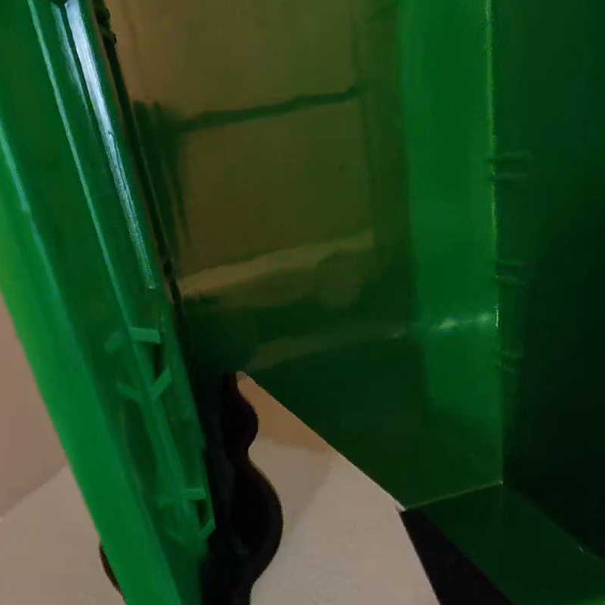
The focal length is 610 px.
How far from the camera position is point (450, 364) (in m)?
0.195

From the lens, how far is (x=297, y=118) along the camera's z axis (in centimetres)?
17.5

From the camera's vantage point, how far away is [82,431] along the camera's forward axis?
0.202ft

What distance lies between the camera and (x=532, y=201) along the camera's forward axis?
177mm

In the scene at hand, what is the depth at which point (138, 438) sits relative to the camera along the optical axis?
73 mm
